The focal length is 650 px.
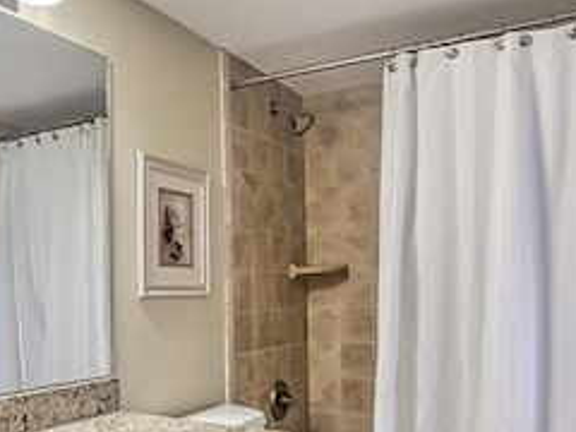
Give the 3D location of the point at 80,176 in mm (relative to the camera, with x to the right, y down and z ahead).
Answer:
(-615, -112, 1862)

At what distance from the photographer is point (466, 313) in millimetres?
2273

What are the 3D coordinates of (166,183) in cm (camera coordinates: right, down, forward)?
(-42, -10, 220)

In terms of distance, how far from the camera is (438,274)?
2.32 m

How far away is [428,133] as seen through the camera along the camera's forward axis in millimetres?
2400

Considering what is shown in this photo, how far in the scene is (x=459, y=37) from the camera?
2.53 meters

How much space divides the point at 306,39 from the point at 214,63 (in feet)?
1.18

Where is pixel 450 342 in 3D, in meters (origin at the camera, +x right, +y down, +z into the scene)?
(0.54, 0.45, 2.32)

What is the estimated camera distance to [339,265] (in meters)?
3.14

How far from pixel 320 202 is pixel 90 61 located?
5.20 ft

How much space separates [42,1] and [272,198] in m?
1.47

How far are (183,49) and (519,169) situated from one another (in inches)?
47.9

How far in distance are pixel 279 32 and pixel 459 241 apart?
3.29 feet

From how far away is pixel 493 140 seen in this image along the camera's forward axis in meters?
2.30

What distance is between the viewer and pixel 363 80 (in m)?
3.15

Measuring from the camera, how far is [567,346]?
2.12m

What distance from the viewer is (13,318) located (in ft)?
5.27

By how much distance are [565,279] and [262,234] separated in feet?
3.93
